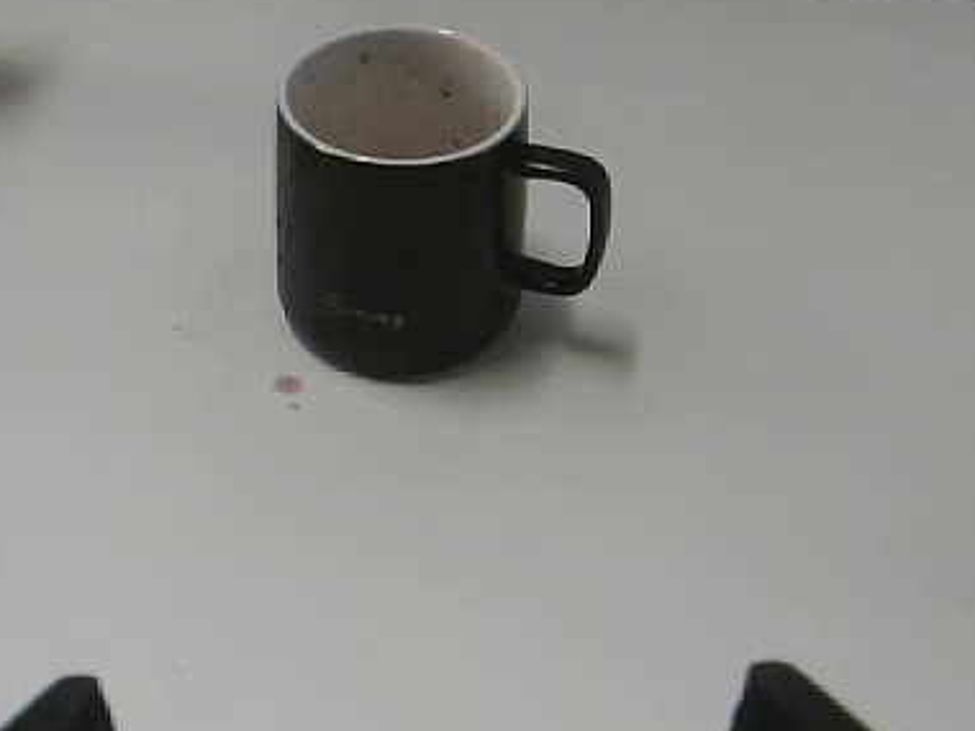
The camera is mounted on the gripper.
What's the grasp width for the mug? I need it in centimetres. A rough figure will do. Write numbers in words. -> eleven centimetres
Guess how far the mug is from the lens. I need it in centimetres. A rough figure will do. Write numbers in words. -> thirty-nine centimetres
